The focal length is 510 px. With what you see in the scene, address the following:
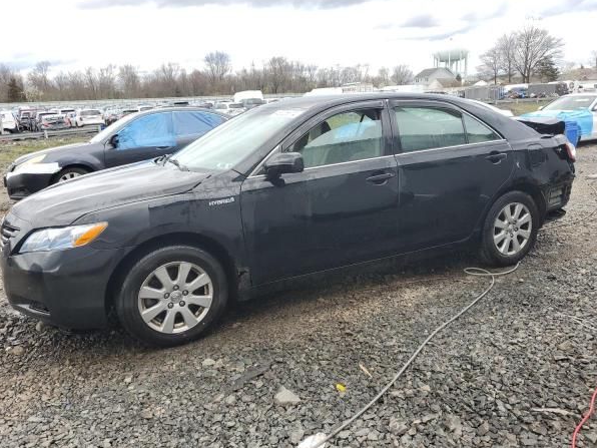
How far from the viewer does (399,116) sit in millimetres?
4224

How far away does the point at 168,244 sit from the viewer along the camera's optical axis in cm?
344

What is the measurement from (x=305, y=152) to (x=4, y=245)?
219cm

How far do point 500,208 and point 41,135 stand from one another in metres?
24.9

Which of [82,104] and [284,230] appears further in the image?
[82,104]

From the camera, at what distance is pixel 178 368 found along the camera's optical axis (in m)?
3.27

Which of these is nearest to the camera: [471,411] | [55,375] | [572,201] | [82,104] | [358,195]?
[471,411]

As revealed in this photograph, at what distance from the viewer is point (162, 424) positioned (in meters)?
2.73

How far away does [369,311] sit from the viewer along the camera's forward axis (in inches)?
156

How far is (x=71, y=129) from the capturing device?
2812 cm

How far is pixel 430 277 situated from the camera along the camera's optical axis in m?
4.65

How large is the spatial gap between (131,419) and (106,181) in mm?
1814

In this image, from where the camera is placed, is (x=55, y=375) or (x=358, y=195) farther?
(x=358, y=195)

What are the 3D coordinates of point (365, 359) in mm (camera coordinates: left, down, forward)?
(-430, 872, 3275)

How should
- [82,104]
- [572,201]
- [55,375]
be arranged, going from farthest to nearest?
1. [82,104]
2. [572,201]
3. [55,375]

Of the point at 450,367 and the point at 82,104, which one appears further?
the point at 82,104

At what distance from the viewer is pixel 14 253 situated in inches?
131

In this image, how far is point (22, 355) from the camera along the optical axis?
11.7 ft

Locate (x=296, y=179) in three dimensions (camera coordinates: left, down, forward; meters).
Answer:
(0.01, -0.32, 3.72)

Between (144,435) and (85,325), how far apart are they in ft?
3.29

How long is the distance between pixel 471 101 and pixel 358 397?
3064 mm

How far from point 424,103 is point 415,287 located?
159 centimetres

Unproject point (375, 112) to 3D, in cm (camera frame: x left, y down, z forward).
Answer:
(-63, -91, 416)
